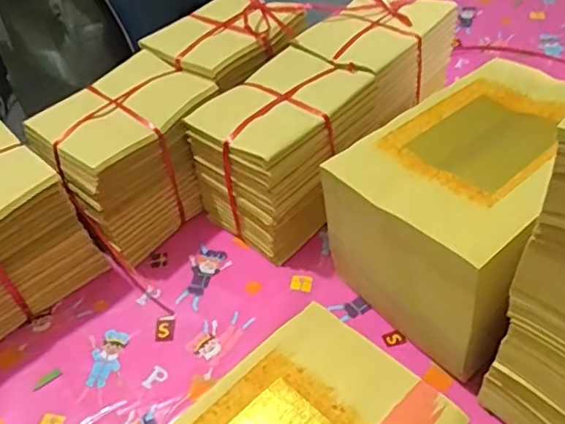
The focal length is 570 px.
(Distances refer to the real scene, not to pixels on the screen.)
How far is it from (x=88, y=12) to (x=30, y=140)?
75.2 cm

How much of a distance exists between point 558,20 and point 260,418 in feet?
2.403

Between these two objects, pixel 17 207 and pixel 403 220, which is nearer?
pixel 403 220

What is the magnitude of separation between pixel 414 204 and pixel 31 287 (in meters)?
0.366

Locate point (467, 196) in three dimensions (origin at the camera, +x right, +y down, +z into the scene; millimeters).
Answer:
(137, -12, 425)

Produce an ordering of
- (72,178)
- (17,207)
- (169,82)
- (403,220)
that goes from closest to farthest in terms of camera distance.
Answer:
(403,220), (17,207), (72,178), (169,82)

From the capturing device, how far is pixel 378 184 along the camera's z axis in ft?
1.468

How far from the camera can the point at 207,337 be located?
1.780 feet

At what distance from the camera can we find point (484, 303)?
0.401 m

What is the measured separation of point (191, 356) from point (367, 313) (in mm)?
170

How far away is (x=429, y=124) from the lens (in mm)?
490

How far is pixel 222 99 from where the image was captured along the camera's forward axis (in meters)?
0.583

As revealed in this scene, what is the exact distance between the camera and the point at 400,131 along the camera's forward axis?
1.592ft

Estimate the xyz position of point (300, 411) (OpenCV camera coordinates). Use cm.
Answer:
(1.4, 15.0, 43.2)

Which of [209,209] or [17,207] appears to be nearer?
[17,207]

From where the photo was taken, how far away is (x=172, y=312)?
0.564m

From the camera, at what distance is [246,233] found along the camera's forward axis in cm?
58.8

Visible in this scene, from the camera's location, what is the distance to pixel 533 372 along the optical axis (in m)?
0.400

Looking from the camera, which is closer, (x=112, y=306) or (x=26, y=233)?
(x=26, y=233)

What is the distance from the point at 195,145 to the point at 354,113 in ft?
0.527

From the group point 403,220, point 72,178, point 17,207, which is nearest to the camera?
point 403,220

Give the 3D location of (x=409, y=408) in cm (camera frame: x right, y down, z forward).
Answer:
(9.5, 14.7, 43.0)

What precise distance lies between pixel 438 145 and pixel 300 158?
12.7cm
